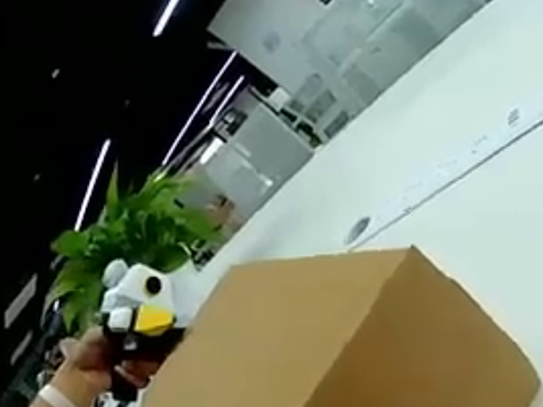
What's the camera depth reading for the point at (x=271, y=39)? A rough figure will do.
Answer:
The camera is separated from the point at (x=271, y=39) by 5.34 meters.
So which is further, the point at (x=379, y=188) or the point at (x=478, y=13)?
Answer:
In terms of distance to the camera, between the point at (x=379, y=188) and the point at (x=478, y=13) the larger belongs to the point at (x=478, y=13).
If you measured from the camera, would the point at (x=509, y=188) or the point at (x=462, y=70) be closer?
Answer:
Of the point at (x=509, y=188) and the point at (x=462, y=70), the camera is closer to the point at (x=509, y=188).
